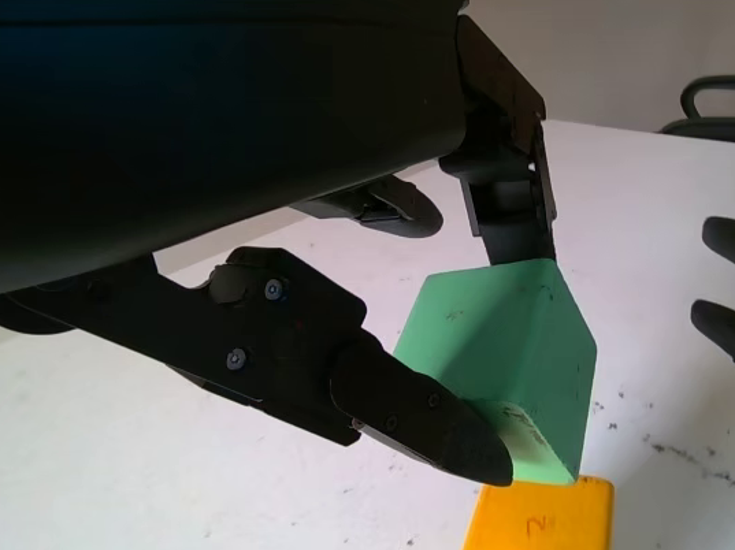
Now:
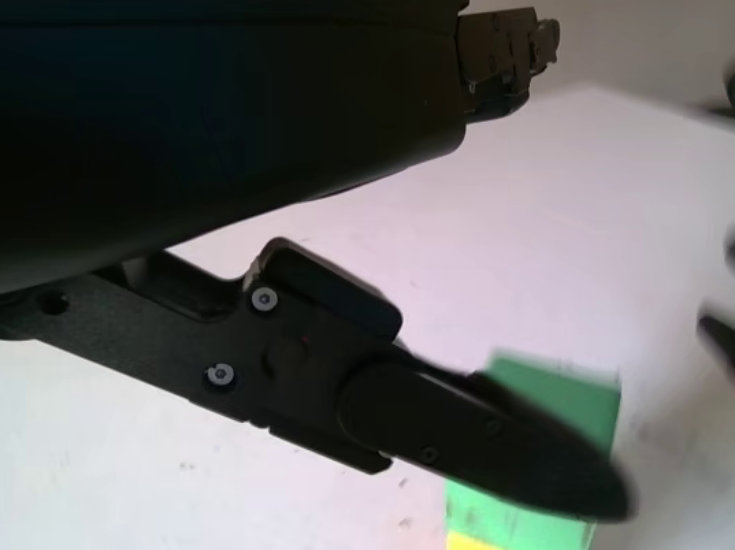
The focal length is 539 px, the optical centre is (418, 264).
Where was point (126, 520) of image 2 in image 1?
out of view
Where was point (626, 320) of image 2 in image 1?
[620, 337]
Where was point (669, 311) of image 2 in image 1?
[664, 320]
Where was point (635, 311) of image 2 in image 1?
[628, 326]
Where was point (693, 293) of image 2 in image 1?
[684, 299]
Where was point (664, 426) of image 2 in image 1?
[678, 441]
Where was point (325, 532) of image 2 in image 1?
out of view
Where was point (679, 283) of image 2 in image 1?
[669, 291]
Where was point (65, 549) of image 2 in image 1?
out of view
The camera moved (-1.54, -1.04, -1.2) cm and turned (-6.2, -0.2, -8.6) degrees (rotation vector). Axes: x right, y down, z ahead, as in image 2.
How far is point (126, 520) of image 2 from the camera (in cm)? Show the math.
In image 1: out of view, so can't triangulate
Depth by eye: about 28.8 cm
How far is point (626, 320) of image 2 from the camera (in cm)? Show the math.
In image 1: (620, 337)
Lens distortion: small
Without the rotation = (620, 337) rotated by (6.2, 0.2, 8.6) degrees = (611, 308)
Disparity in x = 611 - 626 = -15 px
Pixels from centre = 611 - 418 = 193 px
Depth = (focal length * move right - pixels from centre * move ahead) / disparity = (539 * (-1.54) - 193 * (-1.2)) / (-15) = (-830.06 - (-231.6)) / (-15) = -598.46 / (-15) = 39.9 cm
